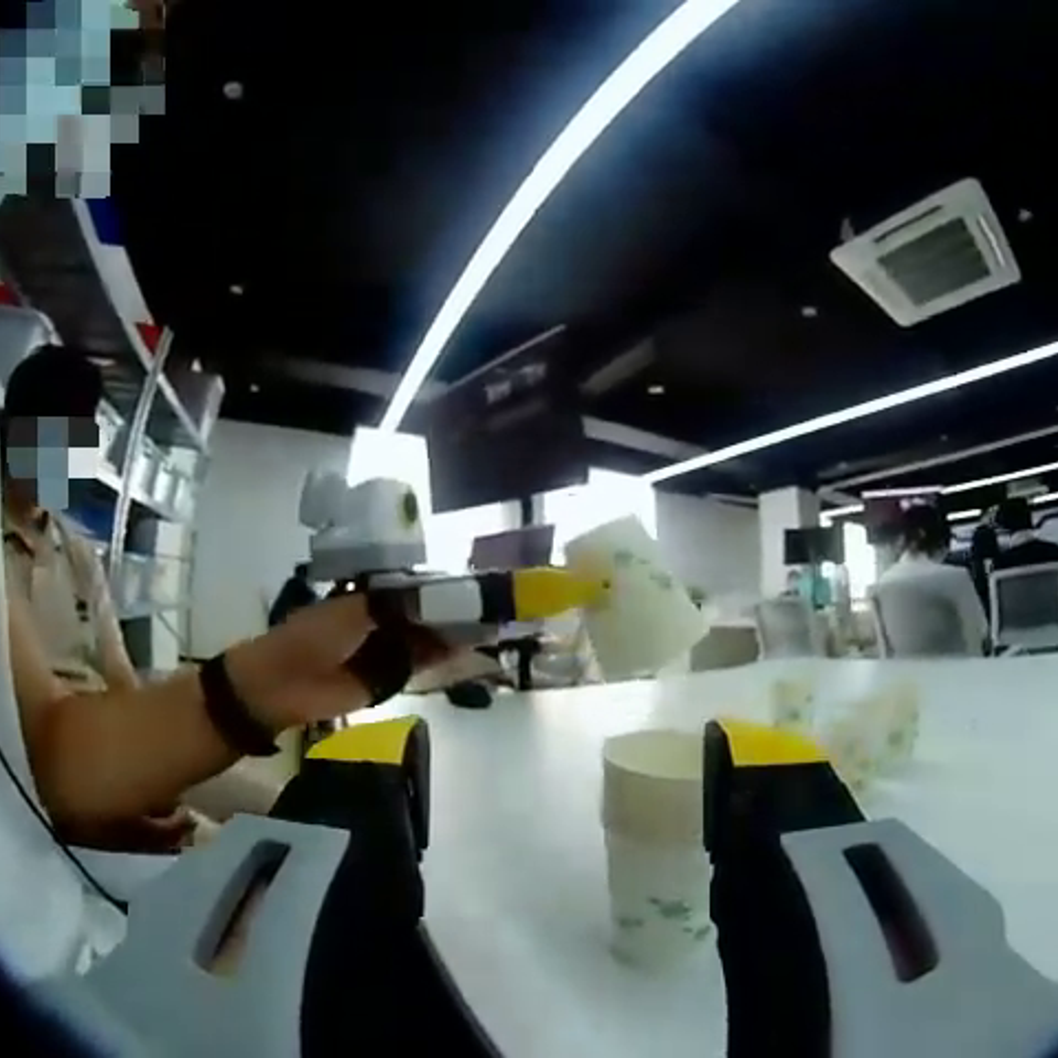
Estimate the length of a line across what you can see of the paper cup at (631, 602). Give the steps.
Actual span ~ 8.4 cm
Opposite edges: (595, 529), (663, 665)
Apparent span = sqrt((663 - 595)**2 + (665 - 529)**2) = 152 px
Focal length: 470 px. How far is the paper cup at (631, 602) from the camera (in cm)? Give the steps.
Depth = focal length * actual span / apparent span = 470 * 8.4 / 152 = 26.0 cm
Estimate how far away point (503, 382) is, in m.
1.160
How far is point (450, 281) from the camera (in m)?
2.792
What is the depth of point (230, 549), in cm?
404.1
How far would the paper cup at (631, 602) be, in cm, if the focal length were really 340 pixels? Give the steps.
Depth = focal length * actual span / apparent span = 340 * 8.4 / 152 = 18.8 cm
